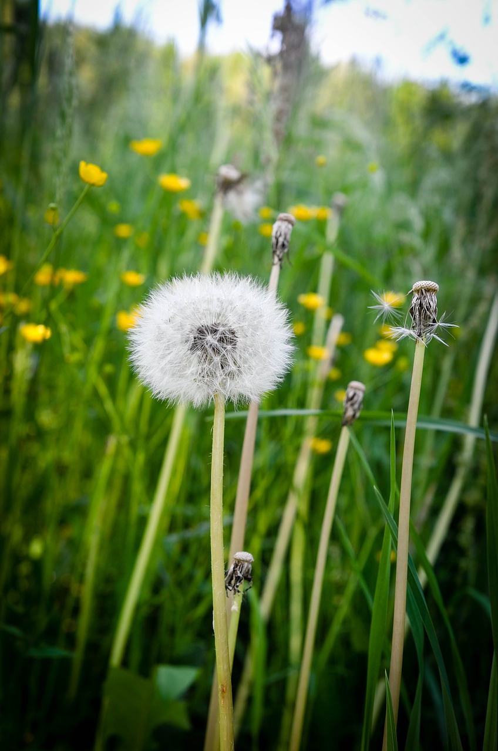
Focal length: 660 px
> For my lab report, what is the width of the dandelion seed at (211, 340)? Tell me briefly.
About 5.0 cm across.
> How long is the dried seed head at (281, 236), as best you can tell? Tell me briefly.
Probably 1.8 cm.
> which one is more distant the dried seed head at (281, 236) or the flower stem at (403, 534)
Tell me briefly.
The dried seed head.
